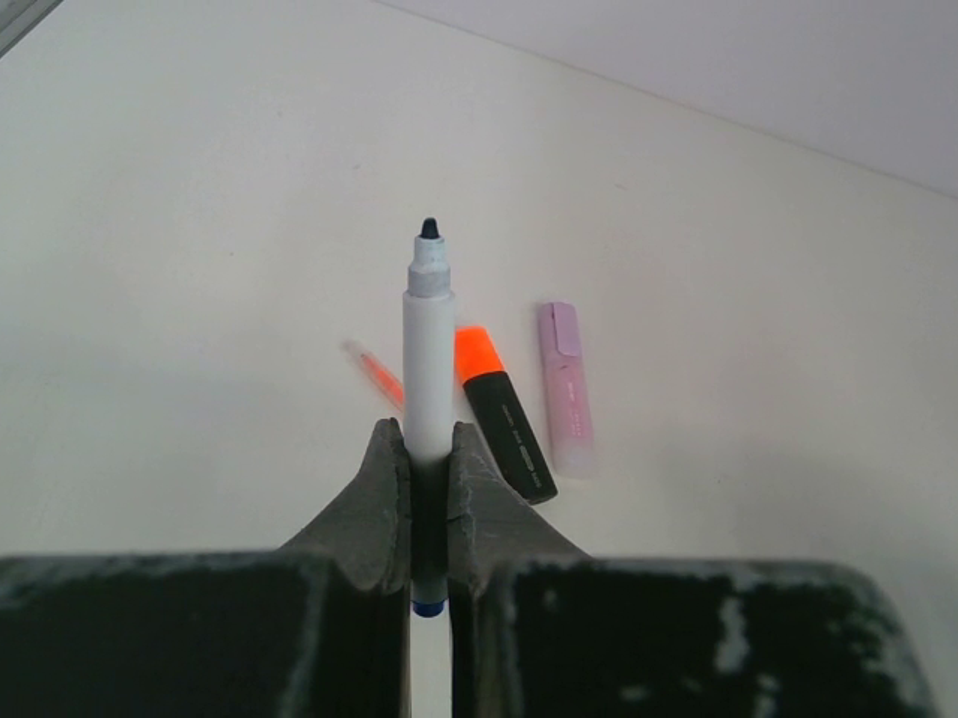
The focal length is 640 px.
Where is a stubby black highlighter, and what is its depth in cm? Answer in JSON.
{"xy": [479, 370], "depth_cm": 35.8}
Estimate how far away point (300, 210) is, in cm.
41.4
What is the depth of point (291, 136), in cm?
45.4
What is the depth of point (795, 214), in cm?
59.0
